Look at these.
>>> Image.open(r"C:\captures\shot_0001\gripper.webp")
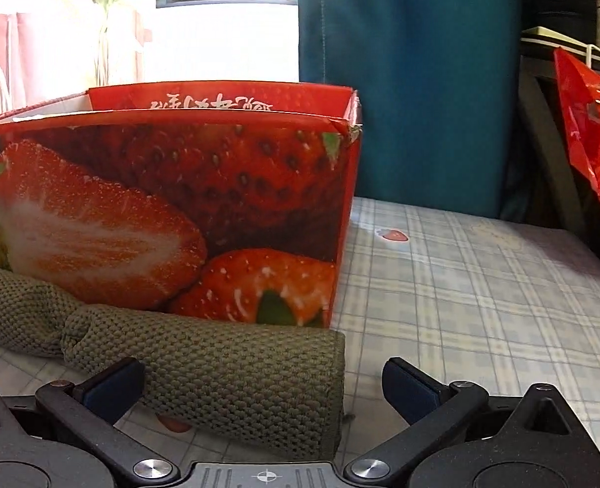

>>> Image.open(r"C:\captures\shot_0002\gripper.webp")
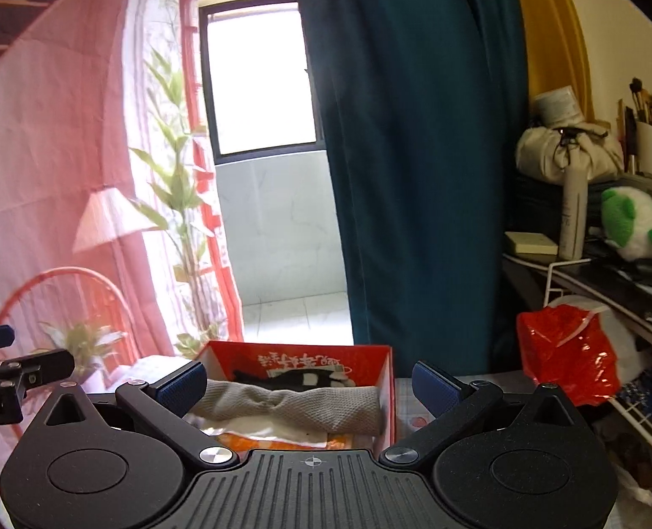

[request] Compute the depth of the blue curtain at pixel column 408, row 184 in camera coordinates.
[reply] 474 millimetres
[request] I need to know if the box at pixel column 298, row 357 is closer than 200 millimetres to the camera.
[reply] No
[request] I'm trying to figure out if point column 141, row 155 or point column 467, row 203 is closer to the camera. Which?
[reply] Point column 467, row 203
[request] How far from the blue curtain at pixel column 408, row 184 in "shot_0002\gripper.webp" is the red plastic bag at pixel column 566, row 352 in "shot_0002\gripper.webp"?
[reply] 337 millimetres
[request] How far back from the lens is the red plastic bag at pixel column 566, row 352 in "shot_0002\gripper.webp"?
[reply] 303 millimetres
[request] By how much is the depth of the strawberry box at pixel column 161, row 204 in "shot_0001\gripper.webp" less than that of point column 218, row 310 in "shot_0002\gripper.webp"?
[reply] 893 millimetres
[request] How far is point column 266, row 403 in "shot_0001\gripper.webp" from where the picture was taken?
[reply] 129 millimetres
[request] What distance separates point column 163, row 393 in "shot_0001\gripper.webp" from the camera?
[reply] 138 millimetres
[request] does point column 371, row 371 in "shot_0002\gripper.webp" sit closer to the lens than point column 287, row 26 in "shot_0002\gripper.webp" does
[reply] Yes
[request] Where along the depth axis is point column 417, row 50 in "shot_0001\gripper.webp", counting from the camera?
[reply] 384 millimetres
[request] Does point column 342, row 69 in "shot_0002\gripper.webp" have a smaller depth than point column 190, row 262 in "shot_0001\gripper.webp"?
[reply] No
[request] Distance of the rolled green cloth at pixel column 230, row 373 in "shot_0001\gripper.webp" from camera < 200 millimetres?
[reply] Yes
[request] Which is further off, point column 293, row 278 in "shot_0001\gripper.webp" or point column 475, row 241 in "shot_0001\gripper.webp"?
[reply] Point column 475, row 241 in "shot_0001\gripper.webp"
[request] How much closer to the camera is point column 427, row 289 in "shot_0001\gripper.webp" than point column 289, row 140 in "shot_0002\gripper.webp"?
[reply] 1759 millimetres
